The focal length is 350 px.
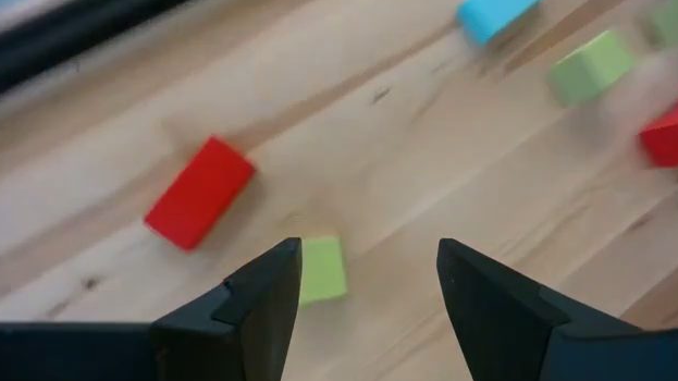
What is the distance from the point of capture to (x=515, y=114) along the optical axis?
22.7cm

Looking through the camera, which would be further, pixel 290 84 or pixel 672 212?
pixel 672 212

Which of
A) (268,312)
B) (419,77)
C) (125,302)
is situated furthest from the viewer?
(419,77)

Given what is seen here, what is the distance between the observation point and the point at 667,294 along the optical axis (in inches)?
9.06

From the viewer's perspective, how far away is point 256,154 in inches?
7.96

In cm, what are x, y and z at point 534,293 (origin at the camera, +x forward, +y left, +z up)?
(7.0, -4.0, -2.1)

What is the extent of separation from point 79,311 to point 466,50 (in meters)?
0.270

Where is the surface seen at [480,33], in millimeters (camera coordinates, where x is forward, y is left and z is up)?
(223, -90, 100)

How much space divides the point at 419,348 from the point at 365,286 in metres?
0.049

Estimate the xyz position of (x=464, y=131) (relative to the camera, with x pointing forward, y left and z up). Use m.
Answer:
(0.221, -0.079, 0.037)

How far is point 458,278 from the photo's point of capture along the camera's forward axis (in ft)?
0.299

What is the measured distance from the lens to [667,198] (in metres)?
0.237

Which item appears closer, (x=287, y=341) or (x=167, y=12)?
(x=287, y=341)

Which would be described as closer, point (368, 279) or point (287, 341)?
point (287, 341)

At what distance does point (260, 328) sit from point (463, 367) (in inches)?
7.32

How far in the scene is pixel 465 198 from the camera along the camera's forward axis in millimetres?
217

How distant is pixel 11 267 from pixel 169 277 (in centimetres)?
7.8

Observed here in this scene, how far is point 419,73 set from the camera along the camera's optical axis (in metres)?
0.220

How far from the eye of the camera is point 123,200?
0.191m

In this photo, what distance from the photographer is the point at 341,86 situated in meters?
0.212

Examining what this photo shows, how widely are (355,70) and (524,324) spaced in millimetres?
180

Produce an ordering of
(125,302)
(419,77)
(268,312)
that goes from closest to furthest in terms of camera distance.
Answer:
(268,312) < (125,302) < (419,77)

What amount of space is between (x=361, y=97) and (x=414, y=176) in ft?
0.188
